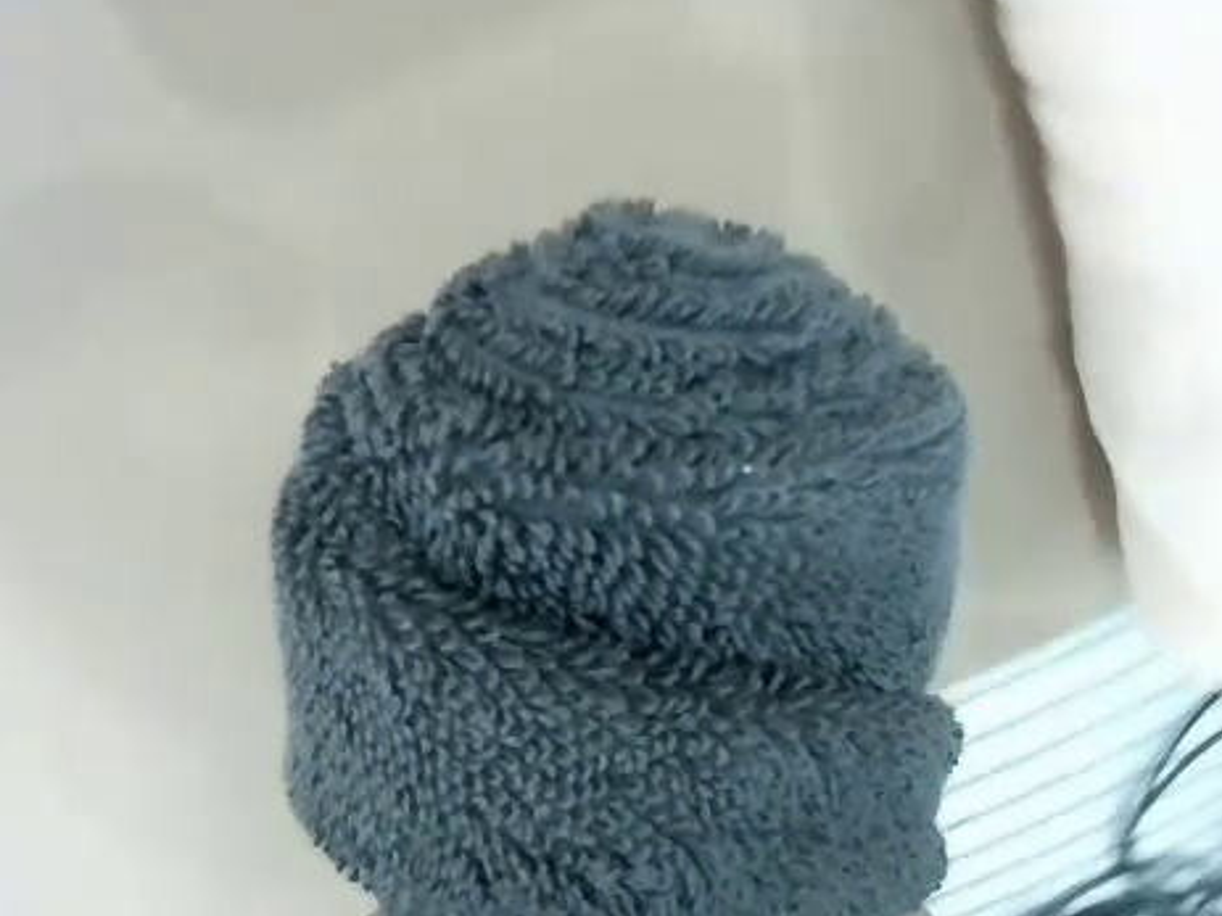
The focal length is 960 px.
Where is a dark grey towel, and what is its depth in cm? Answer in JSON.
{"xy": [616, 534], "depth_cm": 7.1}
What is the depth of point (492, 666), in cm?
7.2
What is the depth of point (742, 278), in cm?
7.8
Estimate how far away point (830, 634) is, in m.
0.076
